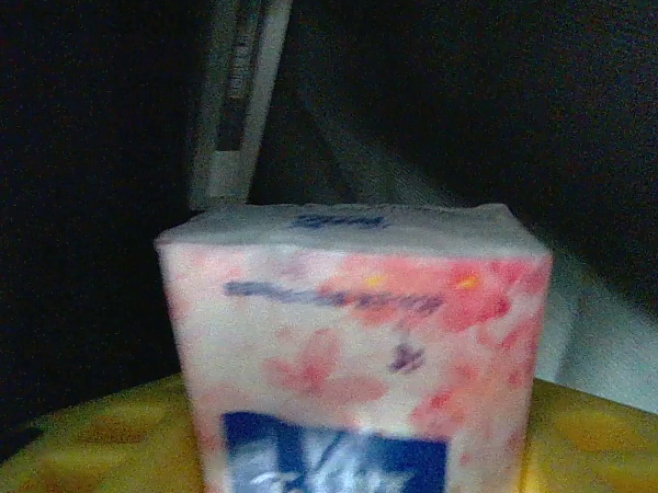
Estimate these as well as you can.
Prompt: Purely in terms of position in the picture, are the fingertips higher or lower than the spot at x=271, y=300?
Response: Lower.

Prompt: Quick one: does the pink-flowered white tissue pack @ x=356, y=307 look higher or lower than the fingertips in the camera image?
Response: Higher.

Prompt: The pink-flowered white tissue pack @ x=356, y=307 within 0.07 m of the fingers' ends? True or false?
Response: True.

